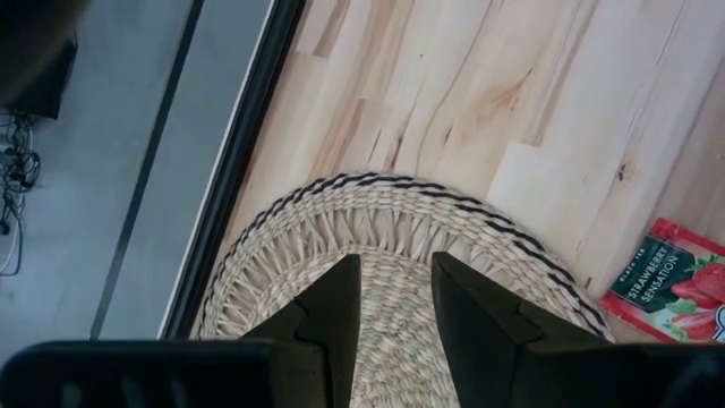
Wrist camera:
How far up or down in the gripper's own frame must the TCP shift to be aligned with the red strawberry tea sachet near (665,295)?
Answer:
Down 6.5 cm
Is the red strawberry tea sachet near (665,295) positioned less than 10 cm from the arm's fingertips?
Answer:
No
